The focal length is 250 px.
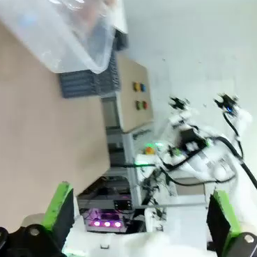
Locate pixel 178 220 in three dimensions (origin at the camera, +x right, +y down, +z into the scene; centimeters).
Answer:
(43.2, 80.9, 208.1)

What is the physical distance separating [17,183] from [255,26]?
12.740 ft

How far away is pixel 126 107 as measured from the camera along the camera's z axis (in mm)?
2080

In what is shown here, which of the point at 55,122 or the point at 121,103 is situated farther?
the point at 121,103

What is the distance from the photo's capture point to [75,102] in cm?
82.9

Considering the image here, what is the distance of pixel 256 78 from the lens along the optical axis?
339.5 centimetres

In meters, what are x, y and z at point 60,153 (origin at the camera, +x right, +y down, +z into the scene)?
(-0.197, 0.072, 0.709)

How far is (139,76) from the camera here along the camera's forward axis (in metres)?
2.628

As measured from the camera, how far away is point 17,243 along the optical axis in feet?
0.301

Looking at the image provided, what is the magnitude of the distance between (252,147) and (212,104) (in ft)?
2.985

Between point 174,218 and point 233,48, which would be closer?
point 174,218

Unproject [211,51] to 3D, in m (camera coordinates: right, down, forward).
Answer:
(1.239, -1.158, 3.527)

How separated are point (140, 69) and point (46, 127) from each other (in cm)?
213.5

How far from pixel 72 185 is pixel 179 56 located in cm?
332.2

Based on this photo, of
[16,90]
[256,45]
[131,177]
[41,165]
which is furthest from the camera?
[256,45]

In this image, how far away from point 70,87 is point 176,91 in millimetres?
3178

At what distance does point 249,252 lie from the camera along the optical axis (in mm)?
88

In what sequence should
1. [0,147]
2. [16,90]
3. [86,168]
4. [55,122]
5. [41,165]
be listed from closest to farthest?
[0,147] < [16,90] < [41,165] < [55,122] < [86,168]

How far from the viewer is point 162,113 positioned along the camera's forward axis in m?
3.868

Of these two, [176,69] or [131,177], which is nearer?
[131,177]

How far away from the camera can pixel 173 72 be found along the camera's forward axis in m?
3.738

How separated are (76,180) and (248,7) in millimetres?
3772

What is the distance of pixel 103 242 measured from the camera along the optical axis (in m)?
0.871
